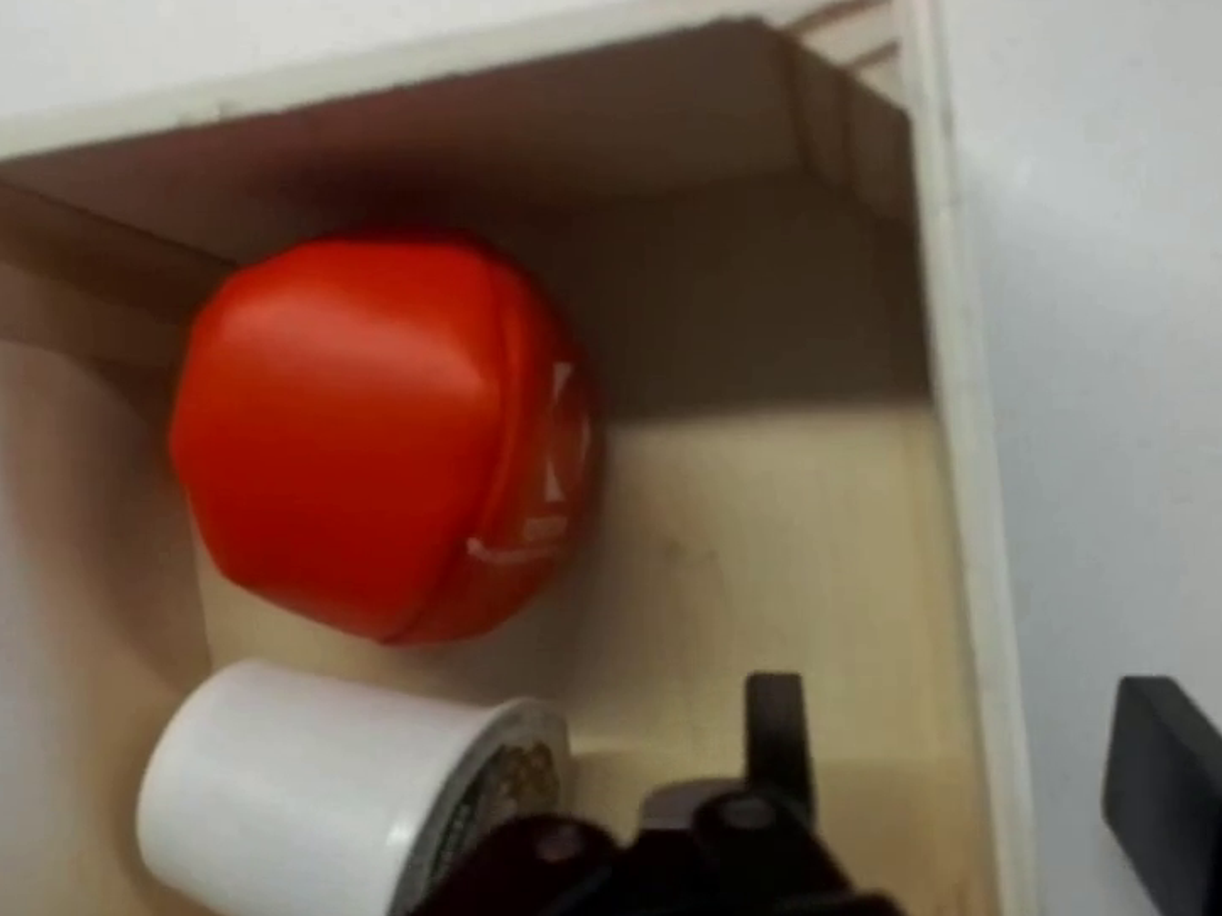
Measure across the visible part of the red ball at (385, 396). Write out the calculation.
Physical span ≈ 5.2 cm
Opposite edges: (385, 237), (385, 644)
Apparent span = 644 − 237 = 407 px
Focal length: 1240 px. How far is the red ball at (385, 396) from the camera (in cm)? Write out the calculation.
Depth = focal length × physical span / apparent span = 1240 × 5.2 / 407 = 15.8 cm
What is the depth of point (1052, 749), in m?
0.19
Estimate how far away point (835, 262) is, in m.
0.19
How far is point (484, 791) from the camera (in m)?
0.17
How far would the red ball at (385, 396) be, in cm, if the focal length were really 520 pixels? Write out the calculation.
Depth = focal length × physical span / apparent span = 520 × 5.2 / 407 = 6.6 cm
